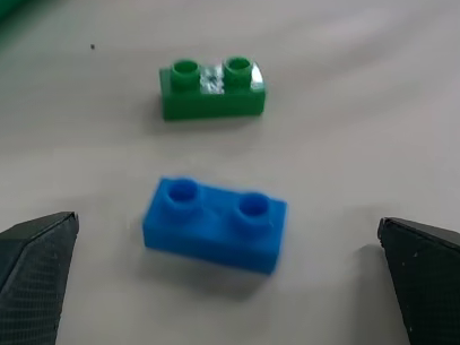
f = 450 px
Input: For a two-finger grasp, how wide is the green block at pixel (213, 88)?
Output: 0.7 in.
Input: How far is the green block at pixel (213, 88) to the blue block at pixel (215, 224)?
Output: 2.1 in.
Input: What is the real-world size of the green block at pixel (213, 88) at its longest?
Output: 1.3 in.
